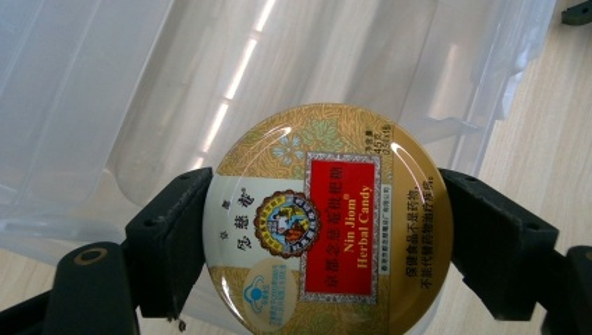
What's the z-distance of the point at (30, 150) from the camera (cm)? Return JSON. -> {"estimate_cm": 20.9}
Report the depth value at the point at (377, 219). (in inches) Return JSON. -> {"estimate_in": 3.2}
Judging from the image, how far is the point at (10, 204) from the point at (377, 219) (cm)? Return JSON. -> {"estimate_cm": 25.2}
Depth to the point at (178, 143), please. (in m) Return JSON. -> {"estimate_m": 0.212}
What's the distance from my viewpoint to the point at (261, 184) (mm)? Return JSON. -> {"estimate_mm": 83}
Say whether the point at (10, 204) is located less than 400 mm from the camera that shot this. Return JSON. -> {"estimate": true}
